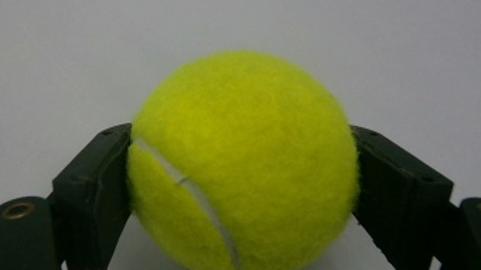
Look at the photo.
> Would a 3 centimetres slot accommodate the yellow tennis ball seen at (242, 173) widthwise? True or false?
false
